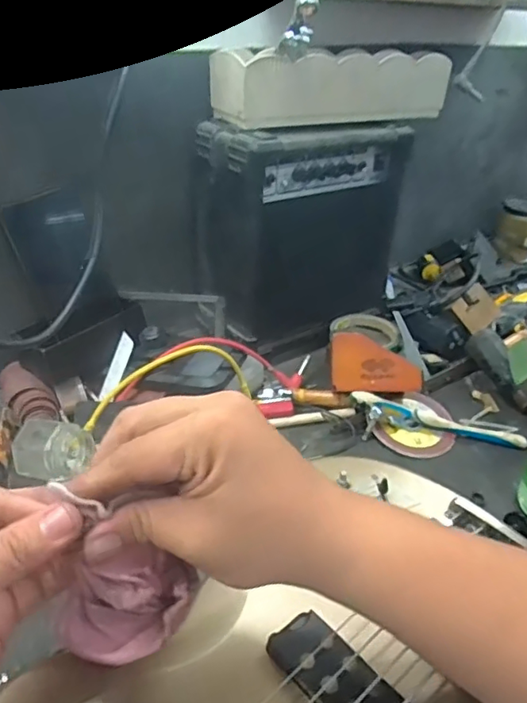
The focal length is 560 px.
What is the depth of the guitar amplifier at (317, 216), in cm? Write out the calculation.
Endpoints: (302, 129), (300, 332)
Physical size ≈ 25.1 cm
Size in the image = √((302 - 300)² + (332 - 129)²) = 203 px
Distance from the camera = focal length · physical size / size in the image = 560 · 25.1 / 203 = 69.2 cm
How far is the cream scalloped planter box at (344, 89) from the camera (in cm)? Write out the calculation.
Endpoints: (210, 92), (450, 78)
Physical size ≈ 26.9 cm
Size in the image = √((450 - 210)² + (92 - 78)²) = 240 px
Distance from the camera = focal length · physical size / size in the image = 560 · 26.9 / 240 = 62.8 cm
